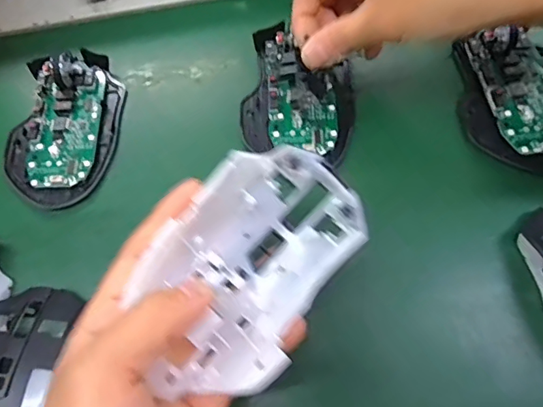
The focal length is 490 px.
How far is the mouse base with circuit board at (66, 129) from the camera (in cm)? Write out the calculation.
Edges: (88, 49), (45, 209)
Real size ≈ 11.1 cm
Size in pixels = √((88 - 45)² + (209 - 49)²) = 166 px
Distance = focal length × real size / size in pixels = 490 × 11.1 / 166 = 32.8 cm
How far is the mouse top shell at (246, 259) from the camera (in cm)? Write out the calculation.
Edges: (313, 153), (160, 398)
Real size ≈ 12.3 cm
Size in pixels = √((313 - 160)² + (398 - 153)²) = 289 px
Distance = focal length × real size / size in pixels = 490 × 12.3 / 289 = 20.9 cm
